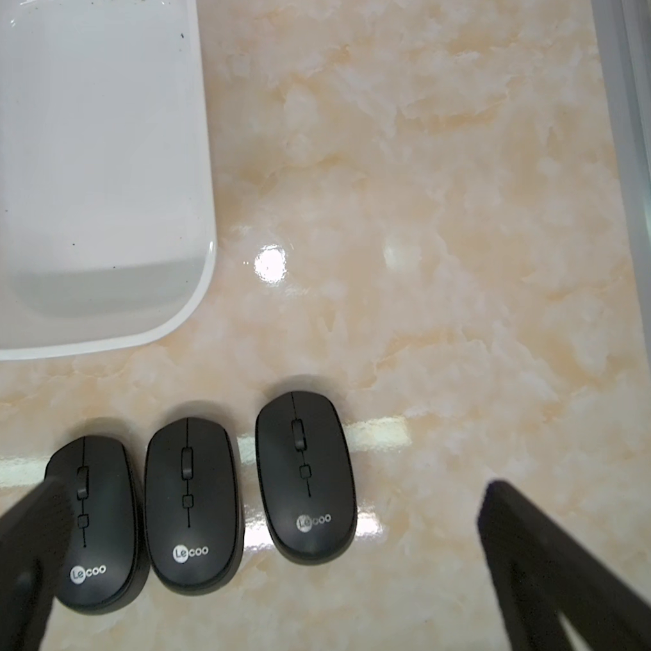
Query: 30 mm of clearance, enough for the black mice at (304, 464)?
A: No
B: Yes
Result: A: No
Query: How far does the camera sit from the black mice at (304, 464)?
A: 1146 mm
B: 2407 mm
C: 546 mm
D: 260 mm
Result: D: 260 mm
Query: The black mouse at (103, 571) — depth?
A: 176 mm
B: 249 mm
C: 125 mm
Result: B: 249 mm
